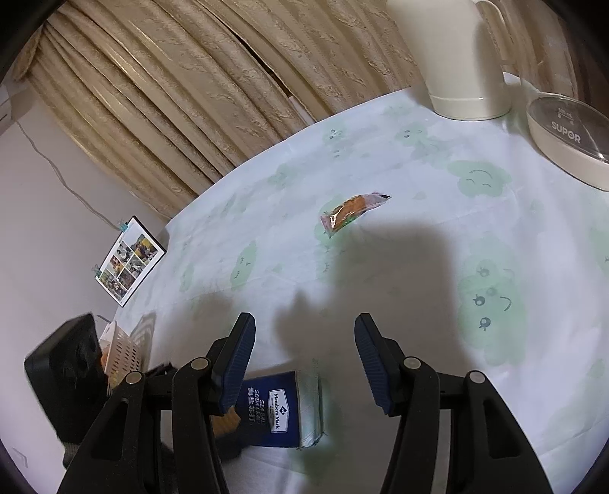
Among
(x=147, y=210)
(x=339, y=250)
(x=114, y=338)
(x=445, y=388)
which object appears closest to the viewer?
(x=445, y=388)

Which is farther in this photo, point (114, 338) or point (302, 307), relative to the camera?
point (114, 338)

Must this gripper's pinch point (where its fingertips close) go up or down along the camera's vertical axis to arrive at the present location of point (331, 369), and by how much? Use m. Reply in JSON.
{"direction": "down", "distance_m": 0.037}

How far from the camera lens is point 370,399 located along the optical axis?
0.380 feet

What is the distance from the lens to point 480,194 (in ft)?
0.474

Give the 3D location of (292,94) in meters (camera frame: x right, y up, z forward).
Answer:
(-0.037, 0.588, 0.687)

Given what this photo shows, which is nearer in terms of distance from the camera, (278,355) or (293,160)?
(278,355)

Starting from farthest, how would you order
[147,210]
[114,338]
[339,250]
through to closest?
[147,210]
[114,338]
[339,250]

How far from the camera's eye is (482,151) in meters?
0.162

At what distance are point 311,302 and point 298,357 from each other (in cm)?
4.7

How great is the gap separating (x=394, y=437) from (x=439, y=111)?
0.355 meters

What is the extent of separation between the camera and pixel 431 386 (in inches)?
2.36

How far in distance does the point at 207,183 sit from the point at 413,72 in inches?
39.37

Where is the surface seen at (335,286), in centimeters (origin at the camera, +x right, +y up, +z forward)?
(2.6, -2.2, 18.4)

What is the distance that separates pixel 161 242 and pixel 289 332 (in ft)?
2.048

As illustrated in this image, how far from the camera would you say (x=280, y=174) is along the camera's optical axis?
0.384 meters

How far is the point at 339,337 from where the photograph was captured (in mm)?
154

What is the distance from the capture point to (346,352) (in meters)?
0.145

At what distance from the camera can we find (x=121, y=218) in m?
1.037

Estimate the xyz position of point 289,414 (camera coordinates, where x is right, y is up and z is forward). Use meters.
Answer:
(-0.009, -0.096, 0.121)

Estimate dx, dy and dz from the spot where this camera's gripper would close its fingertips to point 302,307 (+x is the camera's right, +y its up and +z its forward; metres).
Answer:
(-0.002, -0.004, 0.061)

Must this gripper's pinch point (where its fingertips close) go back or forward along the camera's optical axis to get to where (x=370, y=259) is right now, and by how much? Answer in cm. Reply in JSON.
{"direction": "forward", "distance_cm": 4.9}

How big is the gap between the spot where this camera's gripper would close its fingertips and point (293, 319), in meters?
0.061

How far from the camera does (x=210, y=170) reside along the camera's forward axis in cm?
94.7

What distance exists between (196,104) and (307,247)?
0.849 m
